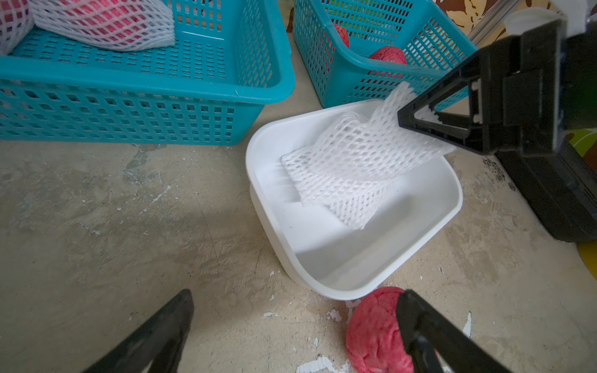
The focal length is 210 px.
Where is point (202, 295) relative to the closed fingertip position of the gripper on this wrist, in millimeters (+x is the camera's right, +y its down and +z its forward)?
(-82, 40, 86)

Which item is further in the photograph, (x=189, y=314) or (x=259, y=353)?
(x=259, y=353)

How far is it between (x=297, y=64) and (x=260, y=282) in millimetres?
339

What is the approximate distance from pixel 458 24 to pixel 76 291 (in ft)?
2.860

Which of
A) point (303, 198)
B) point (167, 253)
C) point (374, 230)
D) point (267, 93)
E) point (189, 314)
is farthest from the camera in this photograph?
point (374, 230)

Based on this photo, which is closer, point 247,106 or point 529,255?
point 247,106

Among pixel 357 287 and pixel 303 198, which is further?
pixel 303 198

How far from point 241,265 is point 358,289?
0.109 metres

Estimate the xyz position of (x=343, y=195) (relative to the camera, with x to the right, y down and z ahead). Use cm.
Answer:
(5.4, 1.3, 24.4)

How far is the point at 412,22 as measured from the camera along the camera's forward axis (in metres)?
0.478

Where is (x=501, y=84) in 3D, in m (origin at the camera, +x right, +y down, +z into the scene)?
(0.126, -0.058, 0.129)

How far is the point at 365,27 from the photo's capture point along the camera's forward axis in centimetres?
45.8

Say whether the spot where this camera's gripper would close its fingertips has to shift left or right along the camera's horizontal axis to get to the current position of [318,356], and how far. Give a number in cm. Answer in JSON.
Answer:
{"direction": "right", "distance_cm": 1.9}

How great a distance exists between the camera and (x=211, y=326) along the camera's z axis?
0.569 feet

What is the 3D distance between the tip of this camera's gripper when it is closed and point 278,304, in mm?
116

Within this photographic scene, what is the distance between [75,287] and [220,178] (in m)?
0.137

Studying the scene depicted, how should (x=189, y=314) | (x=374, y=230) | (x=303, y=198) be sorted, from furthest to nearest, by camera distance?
(x=374, y=230) > (x=303, y=198) > (x=189, y=314)

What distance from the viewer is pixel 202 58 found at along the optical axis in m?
0.302

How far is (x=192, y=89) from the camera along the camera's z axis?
141mm

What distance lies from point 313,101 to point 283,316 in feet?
0.940

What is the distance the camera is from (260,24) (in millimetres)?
229

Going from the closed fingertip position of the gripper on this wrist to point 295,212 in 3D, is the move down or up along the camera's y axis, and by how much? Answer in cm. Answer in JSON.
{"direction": "up", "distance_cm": 2.0}

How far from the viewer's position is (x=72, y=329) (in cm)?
14.8

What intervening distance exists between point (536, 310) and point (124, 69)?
2.044 feet

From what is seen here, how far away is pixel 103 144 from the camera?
0.690 ft

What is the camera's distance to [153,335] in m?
0.069

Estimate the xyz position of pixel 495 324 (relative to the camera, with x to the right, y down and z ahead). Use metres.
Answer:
(0.248, 0.164, 0.261)
